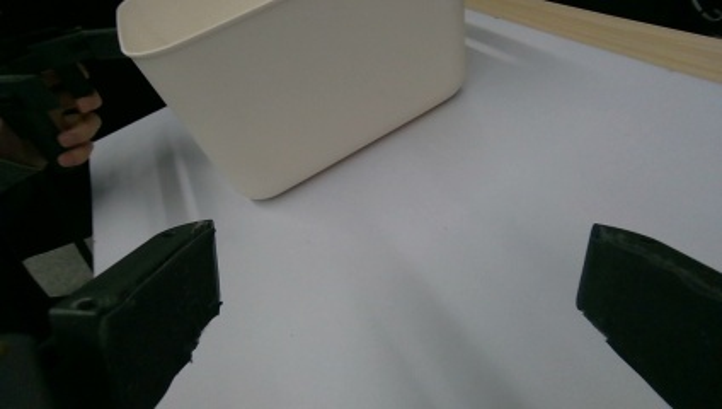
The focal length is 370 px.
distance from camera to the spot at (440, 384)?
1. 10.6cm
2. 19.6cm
2

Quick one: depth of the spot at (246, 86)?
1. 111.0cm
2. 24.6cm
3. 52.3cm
2

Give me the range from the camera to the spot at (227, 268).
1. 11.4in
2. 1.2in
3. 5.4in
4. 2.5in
1

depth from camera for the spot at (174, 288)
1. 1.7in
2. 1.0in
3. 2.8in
3

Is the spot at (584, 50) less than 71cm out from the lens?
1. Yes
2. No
1

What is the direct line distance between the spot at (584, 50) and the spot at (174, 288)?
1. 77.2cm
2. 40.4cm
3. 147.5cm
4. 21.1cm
2

